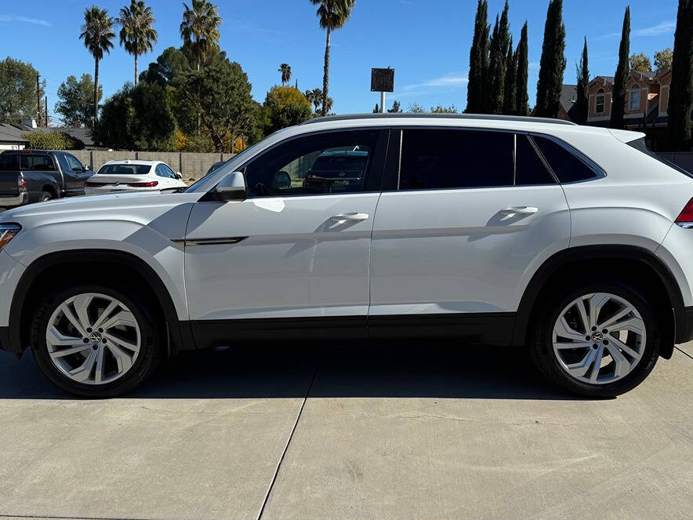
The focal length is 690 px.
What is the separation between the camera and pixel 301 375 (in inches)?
200

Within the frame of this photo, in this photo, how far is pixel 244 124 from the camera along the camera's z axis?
5476 cm

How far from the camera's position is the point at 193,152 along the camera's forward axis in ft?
151

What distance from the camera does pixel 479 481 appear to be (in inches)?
136

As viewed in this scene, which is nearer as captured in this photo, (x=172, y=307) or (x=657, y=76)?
(x=172, y=307)

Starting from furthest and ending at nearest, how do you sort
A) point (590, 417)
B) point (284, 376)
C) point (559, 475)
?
point (284, 376) → point (590, 417) → point (559, 475)

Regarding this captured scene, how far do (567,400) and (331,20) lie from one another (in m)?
43.3

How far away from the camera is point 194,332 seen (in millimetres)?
4423

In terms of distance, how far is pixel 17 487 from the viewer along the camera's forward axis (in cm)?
345

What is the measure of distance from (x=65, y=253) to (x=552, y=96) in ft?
135

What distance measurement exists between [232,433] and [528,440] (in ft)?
5.61

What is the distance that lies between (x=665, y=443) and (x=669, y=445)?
3cm

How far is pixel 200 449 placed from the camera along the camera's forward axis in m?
3.83

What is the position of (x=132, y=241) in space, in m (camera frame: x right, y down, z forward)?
(-1.34, -0.11, 4.33)

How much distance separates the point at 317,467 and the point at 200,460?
634 millimetres

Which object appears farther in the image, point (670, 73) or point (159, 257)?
point (670, 73)

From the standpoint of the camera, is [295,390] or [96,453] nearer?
[96,453]

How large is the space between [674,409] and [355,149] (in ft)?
8.71

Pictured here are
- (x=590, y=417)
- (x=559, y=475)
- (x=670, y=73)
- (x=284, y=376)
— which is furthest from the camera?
(x=670, y=73)

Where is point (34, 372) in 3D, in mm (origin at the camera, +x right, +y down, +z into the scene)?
(-2345, 839, 5238)

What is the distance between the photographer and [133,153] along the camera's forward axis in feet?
123

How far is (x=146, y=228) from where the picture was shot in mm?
4350

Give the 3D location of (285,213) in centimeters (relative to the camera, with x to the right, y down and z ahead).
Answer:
(-38, -29, 428)
